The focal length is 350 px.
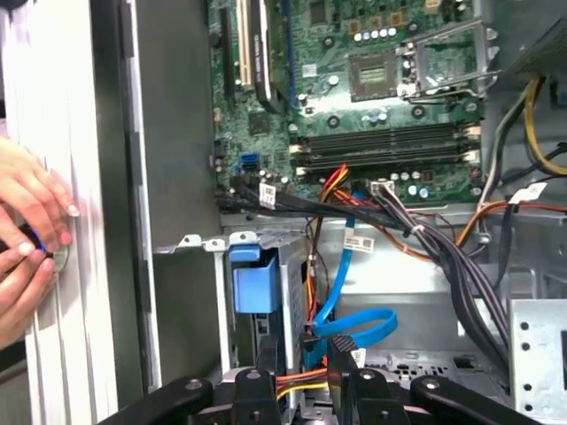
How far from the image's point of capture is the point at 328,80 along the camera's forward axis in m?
0.328

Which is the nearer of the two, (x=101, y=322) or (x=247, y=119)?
(x=247, y=119)

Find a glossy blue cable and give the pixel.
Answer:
[348, 323]

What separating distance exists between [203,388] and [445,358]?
0.957 feet

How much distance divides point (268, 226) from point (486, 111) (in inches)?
8.80

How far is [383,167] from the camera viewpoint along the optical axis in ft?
1.026

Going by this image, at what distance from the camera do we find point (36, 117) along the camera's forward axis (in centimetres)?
43.5

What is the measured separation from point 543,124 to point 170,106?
1.002 ft

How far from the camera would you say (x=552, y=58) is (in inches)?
9.41

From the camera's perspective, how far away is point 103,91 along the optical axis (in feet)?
0.672

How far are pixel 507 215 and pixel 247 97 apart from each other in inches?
9.70

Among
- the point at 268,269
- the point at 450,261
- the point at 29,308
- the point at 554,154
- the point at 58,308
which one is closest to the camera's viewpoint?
the point at 268,269

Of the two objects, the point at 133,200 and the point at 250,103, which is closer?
the point at 133,200

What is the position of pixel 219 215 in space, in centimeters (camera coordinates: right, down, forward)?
(-6.3, -0.1, 35.8)

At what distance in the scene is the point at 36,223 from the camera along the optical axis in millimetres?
382

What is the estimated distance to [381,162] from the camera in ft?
0.947

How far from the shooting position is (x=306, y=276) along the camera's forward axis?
0.906ft

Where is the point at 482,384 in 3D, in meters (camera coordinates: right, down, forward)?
(0.162, 0.136, 0.280)
